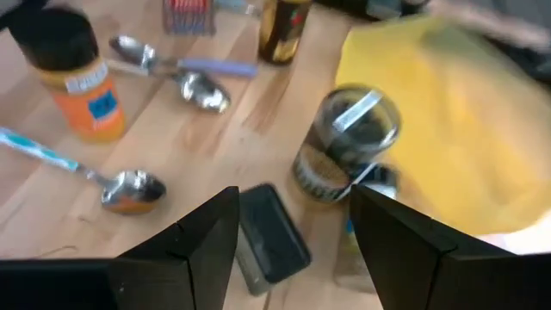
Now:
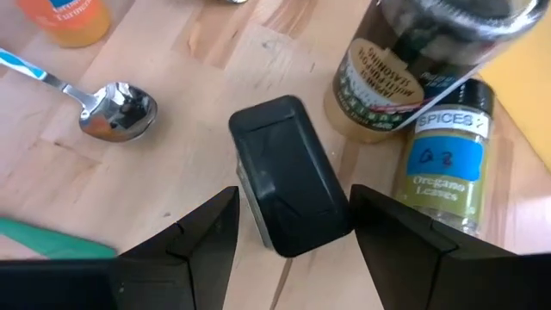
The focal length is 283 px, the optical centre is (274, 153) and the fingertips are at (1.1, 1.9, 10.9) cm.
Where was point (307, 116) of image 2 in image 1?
[277, 194]
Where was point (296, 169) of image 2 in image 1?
[275, 230]
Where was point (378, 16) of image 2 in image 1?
[315, 135]
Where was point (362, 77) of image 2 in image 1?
[310, 168]
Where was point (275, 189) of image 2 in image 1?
[264, 242]
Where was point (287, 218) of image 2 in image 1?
[272, 259]
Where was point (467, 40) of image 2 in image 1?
[363, 151]
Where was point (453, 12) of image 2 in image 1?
[353, 138]
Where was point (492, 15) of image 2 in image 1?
[373, 139]
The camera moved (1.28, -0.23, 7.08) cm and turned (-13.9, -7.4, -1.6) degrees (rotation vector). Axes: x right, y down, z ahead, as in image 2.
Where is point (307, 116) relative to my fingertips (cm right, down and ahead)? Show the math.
Match in image 1: (277, 194)
Lens distortion: small, but the shift is too small to rely on once the turn is undone
Estimated depth ≈ 10.9 cm
Right of the camera = (x - centre x) × depth / focal length = (307 - 274) × 10.9 / 283 = 1.3 cm
Down from the camera = (y - centre y) × depth / focal length = (116 - 153) × 10.9 / 283 = -1.4 cm
From the fingertips = (right, down, depth) - fingertips = (1.3, -1.4, 10.9) - (1.1, 1.9, 10.9) = (0.2, -3.3, 0.0) cm
Between the fingers? no
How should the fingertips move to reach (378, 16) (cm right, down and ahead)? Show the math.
Match in image 1: (315, 135)
Lens distortion: small
Corrected for the turn = (315, 135) rotated by (13.9, 7.4, 1.6) degrees = (358, 64)
Disparity in y = 64 - 16 = 48 px
Pixels from centre = 64 - 153 = -89 px
Depth = (focal length × move down - pixels from centre × move ahead) / disparity = (283 × (-0.23) - (-89) × 7.08) / 48 = (-65.09 - (-630.12)) / 48 = 565.03 / 48 = 11.8 cm
Right of the camera = (x - centre x) × depth / focal length = (378 - 274) × 11.8 / 283 = 4.3 cm
Down from the camera = (y - centre y) × depth / focal length = (16 - 153) × 11.8 / 283 = -5.7 cm
From the fingertips = (right, down, depth) - fingertips = (4.3, -5.7, 11.8) - (1.1, 1.9, 10.9) = (3.2, -7.6, 0.9) cm
Between the fingers? no
